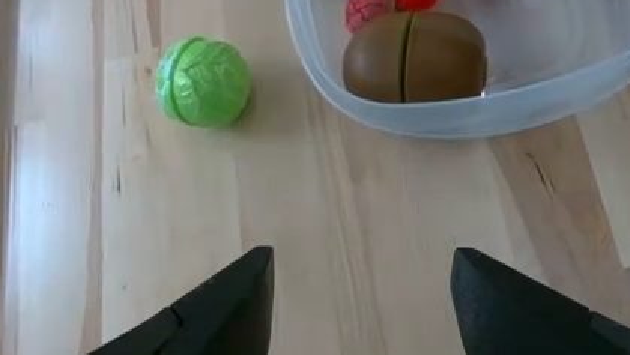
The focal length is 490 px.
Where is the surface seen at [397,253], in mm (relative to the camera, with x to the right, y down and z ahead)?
(41, 37, 237)

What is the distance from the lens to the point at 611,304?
0.204m

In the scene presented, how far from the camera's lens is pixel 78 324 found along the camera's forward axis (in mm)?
274

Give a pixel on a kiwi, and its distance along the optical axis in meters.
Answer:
[415,59], 0.208 meters

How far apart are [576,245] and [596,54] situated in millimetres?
96

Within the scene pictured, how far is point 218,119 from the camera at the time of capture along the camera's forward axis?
10.33 inches

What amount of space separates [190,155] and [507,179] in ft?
0.572

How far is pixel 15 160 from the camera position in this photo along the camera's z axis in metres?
0.322

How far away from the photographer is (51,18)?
35.0 centimetres

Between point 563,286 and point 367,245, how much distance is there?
91 millimetres

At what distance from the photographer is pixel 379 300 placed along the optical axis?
0.233 meters

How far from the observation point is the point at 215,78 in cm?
25.1

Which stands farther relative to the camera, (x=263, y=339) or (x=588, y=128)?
(x=588, y=128)

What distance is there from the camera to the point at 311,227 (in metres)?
0.253

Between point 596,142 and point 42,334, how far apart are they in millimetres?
312

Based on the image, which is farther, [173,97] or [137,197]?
[137,197]

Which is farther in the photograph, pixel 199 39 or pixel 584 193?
pixel 199 39

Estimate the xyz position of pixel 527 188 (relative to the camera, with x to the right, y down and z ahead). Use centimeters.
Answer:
(10.1, 0.5, 22.8)

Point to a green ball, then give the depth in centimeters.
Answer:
[205, 80], 25.0 centimeters
